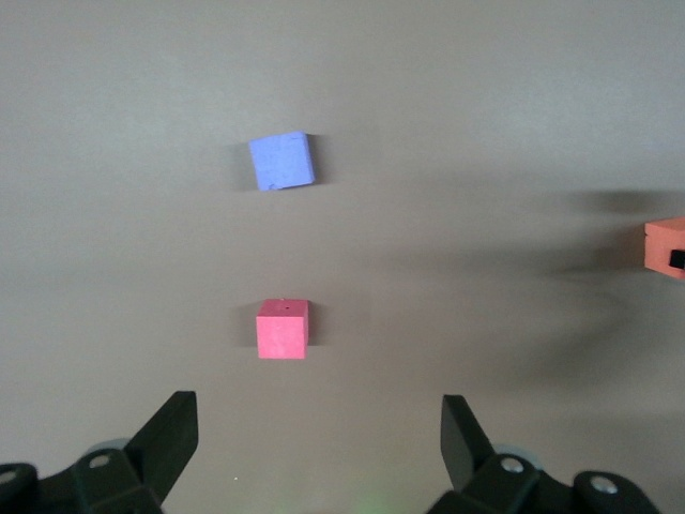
the spot at pixel (270, 106) depth value = 51.3 cm.
range the spot at pixel (653, 331) to the spot at pixel (483, 238) = 29.4 cm.
the spot at pixel (179, 287) distance from viewpoint = 57.1 cm.
estimated depth of the spot at pixel (632, 450) = 64.4 cm.
estimated 3D distance, the spot at pixel (661, 105) to the spot at pixel (270, 106) = 49.0 cm.
straight-line distance the spot at pixel (179, 287) to the spot at pixel (632, 450) = 73.0 cm.
